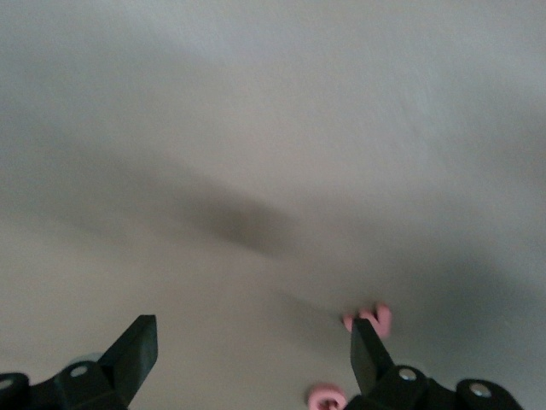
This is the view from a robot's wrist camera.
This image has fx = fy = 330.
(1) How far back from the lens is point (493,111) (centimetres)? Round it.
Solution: The distance between the lens and point (493,111) is 21 centimetres.
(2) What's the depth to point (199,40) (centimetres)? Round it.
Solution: The camera sees point (199,40) at a depth of 20 centimetres.
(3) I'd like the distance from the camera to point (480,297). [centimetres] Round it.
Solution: Point (480,297) lies at roughly 25 centimetres from the camera.
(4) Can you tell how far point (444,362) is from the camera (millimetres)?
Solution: The estimated depth of point (444,362) from the camera is 272 millimetres.
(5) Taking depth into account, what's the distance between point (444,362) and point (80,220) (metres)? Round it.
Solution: In the real scene, point (444,362) and point (80,220) are separated by 0.31 metres, point to point.
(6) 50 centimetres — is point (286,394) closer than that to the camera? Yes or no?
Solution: yes
